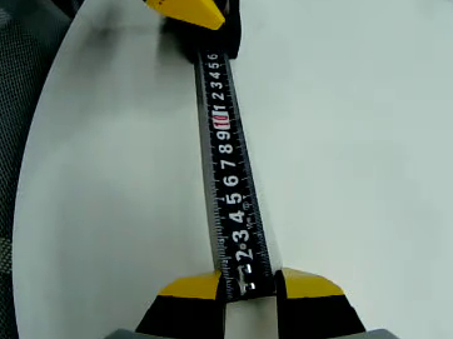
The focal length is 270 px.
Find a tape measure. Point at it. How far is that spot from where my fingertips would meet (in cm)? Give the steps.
Where the fingertips would meet: pixel (250, 268), depth ≈ 12.5 cm
Tape measure: pixel (234, 215), depth ≈ 12.7 cm
Forward = object depth − fingertip depth = 12.7 − 12.5 = 0.2 cm
Right of the fingertips ≈ -0.8 cm
Down from the fingertips ≈ -2.8 cm
Straight-line distance = √(forward² + right² + down²) = √(0.2² + (-0.8)² + (-2.8)²) = 2.9 cm
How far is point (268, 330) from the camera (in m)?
0.111
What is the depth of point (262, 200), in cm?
14.7
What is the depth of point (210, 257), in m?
0.131
